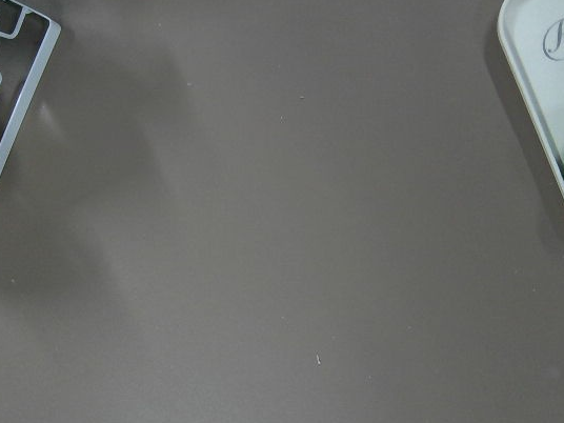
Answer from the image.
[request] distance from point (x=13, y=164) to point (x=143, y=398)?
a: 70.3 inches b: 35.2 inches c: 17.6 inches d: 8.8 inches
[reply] d: 8.8 inches
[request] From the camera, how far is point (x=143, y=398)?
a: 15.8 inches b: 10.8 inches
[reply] a: 15.8 inches
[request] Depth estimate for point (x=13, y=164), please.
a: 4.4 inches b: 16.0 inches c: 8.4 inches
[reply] b: 16.0 inches
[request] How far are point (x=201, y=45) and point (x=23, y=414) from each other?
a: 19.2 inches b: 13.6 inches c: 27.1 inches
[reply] b: 13.6 inches
